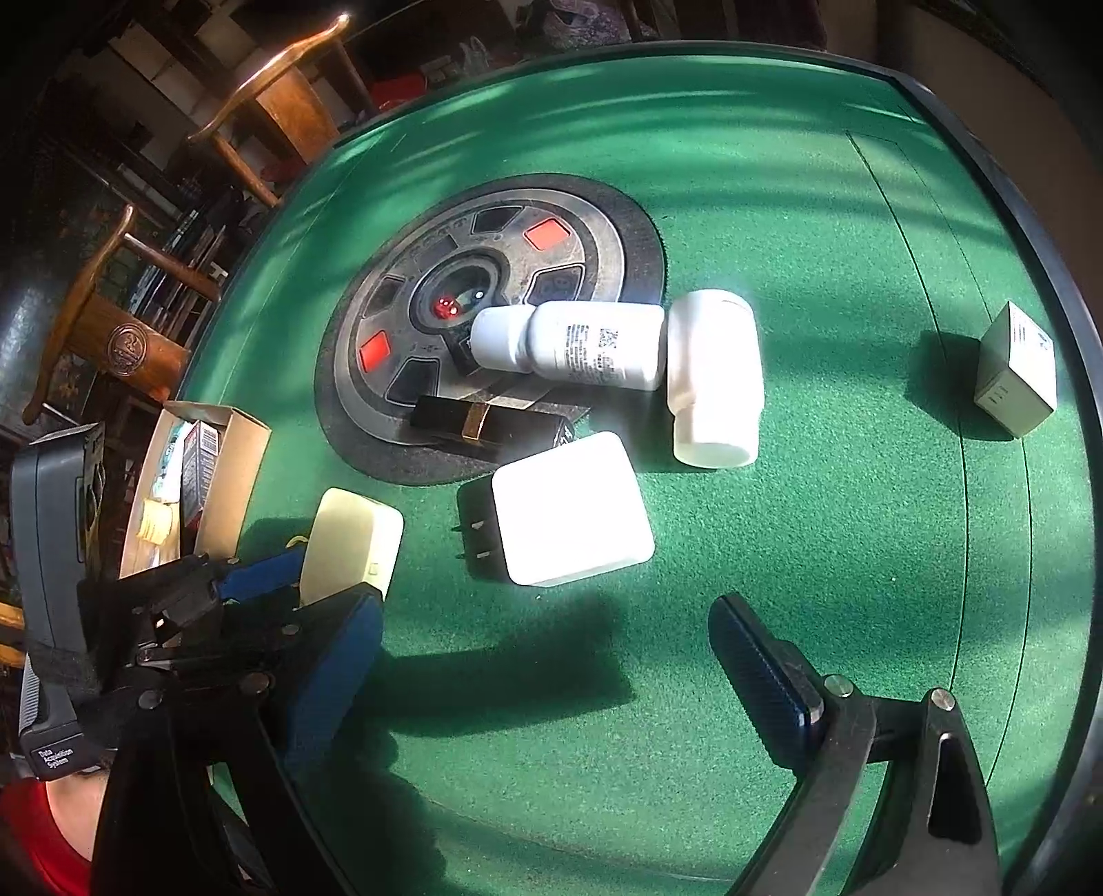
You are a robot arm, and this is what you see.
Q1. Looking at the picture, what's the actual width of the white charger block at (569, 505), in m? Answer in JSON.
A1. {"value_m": 0.051}

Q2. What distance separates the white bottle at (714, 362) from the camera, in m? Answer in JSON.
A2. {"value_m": 0.130}

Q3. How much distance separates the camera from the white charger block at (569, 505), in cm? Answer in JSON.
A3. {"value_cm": 14.3}

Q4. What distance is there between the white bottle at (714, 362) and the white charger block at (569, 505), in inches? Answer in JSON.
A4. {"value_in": 2.7}

